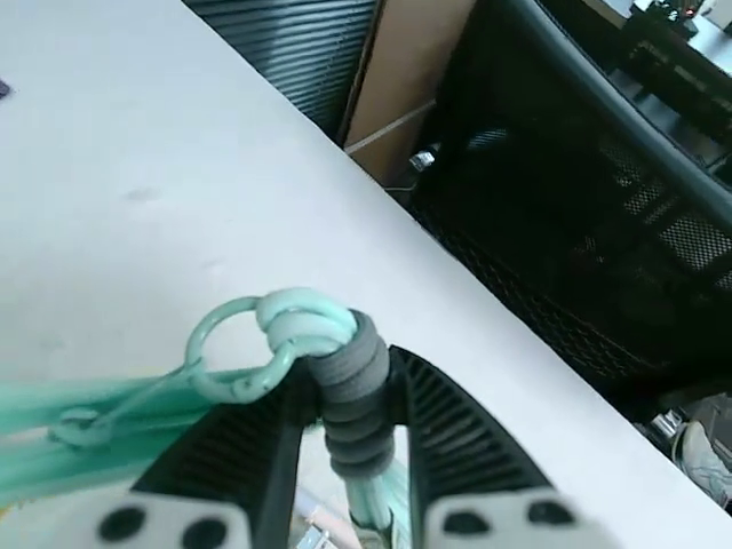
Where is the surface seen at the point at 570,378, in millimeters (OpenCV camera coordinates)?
(175, 94, 471)

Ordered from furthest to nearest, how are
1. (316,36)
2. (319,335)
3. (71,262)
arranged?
(316,36) > (71,262) > (319,335)

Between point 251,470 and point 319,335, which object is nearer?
point 251,470

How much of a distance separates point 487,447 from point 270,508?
3.9cm

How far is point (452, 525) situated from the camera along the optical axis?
75 mm

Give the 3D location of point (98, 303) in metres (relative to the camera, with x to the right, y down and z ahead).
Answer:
(-0.187, 0.019, 0.347)

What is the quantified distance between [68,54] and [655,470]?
638mm

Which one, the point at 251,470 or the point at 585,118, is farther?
the point at 585,118

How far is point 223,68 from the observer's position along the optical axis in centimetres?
53.7

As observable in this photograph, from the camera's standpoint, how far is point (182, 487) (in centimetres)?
8.1

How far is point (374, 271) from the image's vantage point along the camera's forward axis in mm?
456

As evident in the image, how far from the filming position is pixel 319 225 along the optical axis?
0.463 meters

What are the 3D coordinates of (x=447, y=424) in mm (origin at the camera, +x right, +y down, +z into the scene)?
(14, 29, 100)

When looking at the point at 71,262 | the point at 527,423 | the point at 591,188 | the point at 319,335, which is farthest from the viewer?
the point at 591,188

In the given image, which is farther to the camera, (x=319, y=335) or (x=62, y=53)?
(x=62, y=53)

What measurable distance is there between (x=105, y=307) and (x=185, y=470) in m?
0.303

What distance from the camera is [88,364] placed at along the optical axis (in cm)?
32.2

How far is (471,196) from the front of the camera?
63.7 centimetres

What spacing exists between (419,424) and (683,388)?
62.2 cm

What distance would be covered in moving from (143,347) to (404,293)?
21.3 centimetres

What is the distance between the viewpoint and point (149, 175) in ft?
1.392

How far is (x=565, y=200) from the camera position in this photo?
0.539 metres

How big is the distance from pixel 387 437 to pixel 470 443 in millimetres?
34
